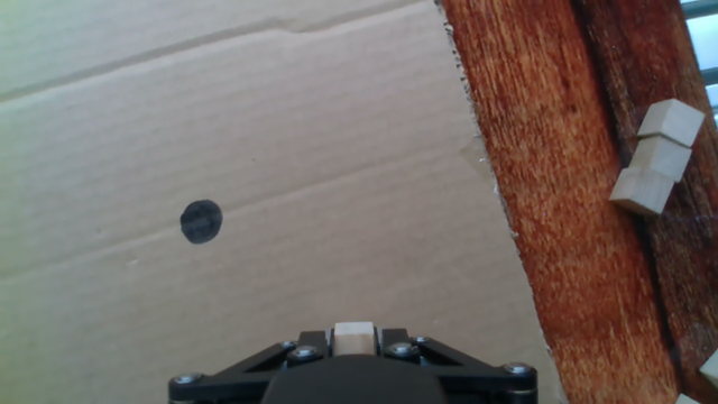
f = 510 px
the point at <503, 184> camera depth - 28.2 centimetres
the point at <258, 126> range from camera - 26.6 centimetres
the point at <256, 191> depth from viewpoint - 26.5 centimetres
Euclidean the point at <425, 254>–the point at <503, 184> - 5.9 centimetres
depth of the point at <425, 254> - 27.1 centimetres
